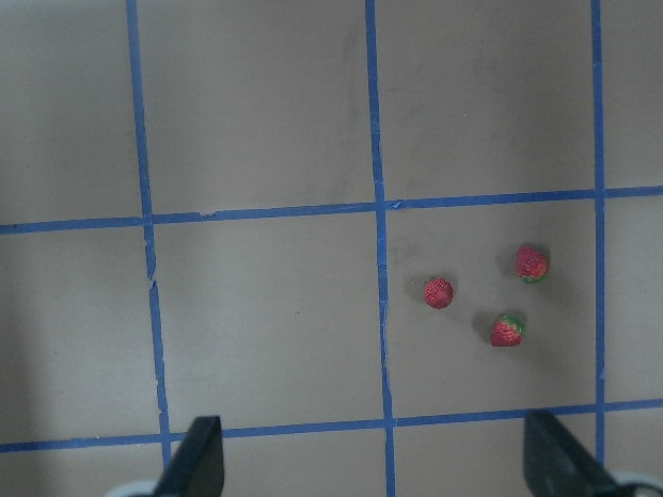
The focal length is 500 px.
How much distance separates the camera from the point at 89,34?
499 millimetres

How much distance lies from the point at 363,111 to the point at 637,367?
0.412 metres

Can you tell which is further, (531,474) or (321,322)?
(321,322)

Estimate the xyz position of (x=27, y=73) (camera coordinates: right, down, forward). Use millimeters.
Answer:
(-309, -178, 501)

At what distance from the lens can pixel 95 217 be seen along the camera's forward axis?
51.6 centimetres

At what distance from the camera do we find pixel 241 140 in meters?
0.512

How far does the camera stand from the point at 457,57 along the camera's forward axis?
20.07 inches

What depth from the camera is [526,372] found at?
21.41 inches

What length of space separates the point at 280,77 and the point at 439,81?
0.164 metres

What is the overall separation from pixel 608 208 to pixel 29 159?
0.609 metres

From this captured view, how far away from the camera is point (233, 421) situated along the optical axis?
539 mm

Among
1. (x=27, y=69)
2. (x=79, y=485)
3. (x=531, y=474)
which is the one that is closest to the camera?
(x=531, y=474)

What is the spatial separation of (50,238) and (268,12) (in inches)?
12.76

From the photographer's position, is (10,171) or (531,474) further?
(10,171)

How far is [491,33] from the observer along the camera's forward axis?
1.668 feet

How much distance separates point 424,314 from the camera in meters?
0.534

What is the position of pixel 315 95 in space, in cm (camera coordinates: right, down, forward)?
(-1.6, -15.8, 51.0)

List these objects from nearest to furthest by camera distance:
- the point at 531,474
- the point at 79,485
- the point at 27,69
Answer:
the point at 531,474
the point at 27,69
the point at 79,485

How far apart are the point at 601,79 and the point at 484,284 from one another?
0.808ft

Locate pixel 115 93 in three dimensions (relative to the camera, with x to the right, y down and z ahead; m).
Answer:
(-0.220, -0.159, 0.505)

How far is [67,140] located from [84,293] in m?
0.160

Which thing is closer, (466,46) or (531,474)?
(531,474)

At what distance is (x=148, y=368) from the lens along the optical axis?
0.531m
